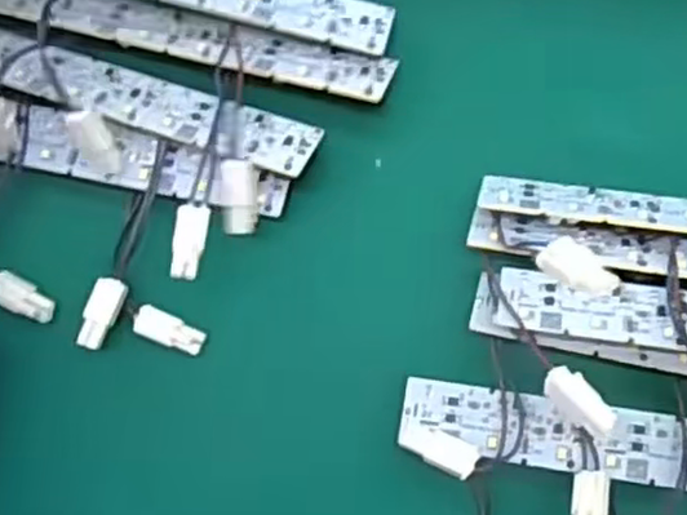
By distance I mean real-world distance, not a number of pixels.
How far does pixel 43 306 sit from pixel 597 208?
0.212 metres

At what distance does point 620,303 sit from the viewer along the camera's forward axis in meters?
0.295

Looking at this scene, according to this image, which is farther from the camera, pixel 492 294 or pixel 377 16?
pixel 377 16

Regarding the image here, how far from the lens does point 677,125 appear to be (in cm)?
35.1

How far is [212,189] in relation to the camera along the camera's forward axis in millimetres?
326

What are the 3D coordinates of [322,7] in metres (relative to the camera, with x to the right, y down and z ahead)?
(-0.008, -0.095, 0.337)

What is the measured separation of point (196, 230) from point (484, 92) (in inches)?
5.10

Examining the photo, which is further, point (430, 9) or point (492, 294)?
point (430, 9)

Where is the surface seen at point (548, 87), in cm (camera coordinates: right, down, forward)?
(8.4, -7.0, 35.8)

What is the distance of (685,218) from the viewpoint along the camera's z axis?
300mm

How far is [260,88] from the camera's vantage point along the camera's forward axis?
0.334 meters

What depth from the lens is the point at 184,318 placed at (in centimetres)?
34.1

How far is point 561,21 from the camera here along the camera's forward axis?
0.355 metres

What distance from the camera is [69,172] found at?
0.351 metres

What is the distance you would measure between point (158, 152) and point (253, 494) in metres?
0.136

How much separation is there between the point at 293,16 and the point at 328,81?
28 mm

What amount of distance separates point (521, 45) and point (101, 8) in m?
0.166

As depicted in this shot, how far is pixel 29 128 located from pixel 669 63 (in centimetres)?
25.5

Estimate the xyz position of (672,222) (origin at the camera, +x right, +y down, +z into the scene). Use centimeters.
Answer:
(11.3, -1.2, 29.8)

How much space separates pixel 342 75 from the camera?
1.086 ft

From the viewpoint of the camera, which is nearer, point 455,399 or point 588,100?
point 455,399
